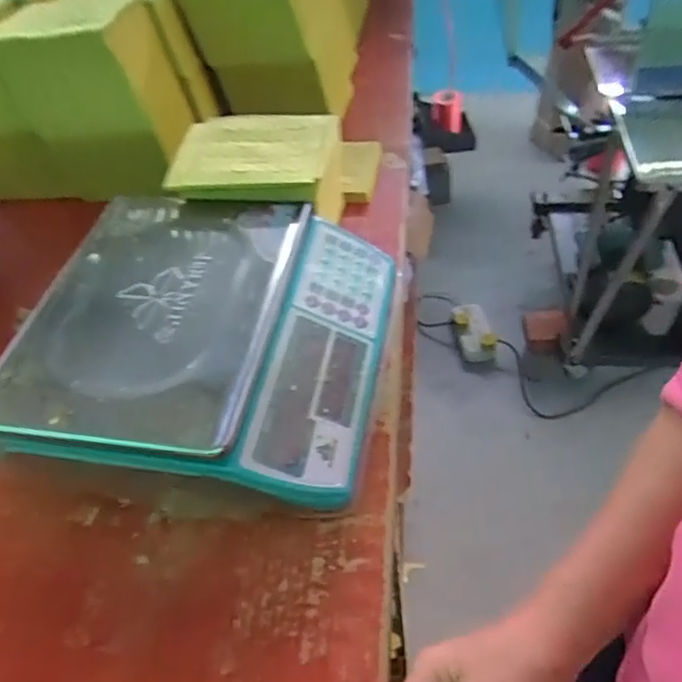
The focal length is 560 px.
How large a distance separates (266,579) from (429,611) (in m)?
0.94

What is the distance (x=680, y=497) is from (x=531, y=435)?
112.7 centimetres

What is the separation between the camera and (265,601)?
43.3 centimetres

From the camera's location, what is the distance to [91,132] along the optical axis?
699 millimetres

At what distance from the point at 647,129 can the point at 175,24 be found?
1.03m

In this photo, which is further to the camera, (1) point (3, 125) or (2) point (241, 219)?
(1) point (3, 125)

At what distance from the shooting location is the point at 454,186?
2.15 metres

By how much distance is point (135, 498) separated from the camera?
1.570ft

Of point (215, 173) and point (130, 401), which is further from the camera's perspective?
point (215, 173)

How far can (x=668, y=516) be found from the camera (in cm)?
35.2

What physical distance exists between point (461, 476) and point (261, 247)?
98.3 centimetres

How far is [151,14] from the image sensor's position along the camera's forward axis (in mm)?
658

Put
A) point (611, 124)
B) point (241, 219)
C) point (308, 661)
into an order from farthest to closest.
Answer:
1. point (611, 124)
2. point (241, 219)
3. point (308, 661)

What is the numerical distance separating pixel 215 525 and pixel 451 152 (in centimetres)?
190.7

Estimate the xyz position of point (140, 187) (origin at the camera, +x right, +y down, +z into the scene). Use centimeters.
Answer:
(-28.3, -21.7, 78.7)

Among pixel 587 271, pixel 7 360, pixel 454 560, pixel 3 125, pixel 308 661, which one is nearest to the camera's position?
pixel 308 661

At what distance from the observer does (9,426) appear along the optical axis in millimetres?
439

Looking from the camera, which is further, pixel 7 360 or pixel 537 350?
pixel 537 350

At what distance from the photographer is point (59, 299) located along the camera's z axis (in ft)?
1.67

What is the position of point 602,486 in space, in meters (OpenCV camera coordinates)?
(0.576, 0.322, 1.227)

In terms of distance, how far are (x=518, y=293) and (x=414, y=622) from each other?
1.03m

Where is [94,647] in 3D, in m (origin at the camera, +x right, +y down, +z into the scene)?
(-0.188, 0.234, 0.425)

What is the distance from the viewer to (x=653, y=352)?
135.6 cm
